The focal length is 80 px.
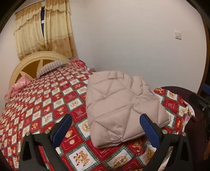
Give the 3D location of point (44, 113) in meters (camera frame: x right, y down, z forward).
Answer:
(-0.357, 0.131, 0.359)

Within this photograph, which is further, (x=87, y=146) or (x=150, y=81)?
(x=150, y=81)

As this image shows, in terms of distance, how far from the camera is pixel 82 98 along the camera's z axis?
17.29 inches

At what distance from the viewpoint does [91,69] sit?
206.0 centimetres

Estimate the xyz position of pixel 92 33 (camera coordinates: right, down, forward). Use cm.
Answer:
(-29.6, -130.2, 148.1)

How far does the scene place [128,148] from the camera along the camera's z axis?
0.195 m

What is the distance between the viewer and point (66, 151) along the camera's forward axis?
0.622 feet

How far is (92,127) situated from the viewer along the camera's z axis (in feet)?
0.689

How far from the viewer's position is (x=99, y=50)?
163.4 centimetres

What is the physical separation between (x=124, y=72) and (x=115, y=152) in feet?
4.501

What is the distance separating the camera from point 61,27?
3.756 ft

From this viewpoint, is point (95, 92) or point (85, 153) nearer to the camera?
point (85, 153)

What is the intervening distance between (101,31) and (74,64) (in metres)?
0.877

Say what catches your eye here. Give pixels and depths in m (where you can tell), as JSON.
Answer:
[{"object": "beige quilted puffer jacket", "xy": [121, 105], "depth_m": 0.207}, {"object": "striped pillow", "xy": [51, 66], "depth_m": 1.152}, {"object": "rounded cream headboard", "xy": [30, 60]}, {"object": "light switch", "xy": [178, 35]}, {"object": "red patchwork bedspread", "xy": [43, 105], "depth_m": 0.426}]

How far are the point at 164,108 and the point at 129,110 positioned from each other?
10.5 cm

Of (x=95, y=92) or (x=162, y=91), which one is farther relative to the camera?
(x=162, y=91)

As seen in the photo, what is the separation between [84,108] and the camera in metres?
0.368

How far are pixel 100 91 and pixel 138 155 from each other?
9.91 inches
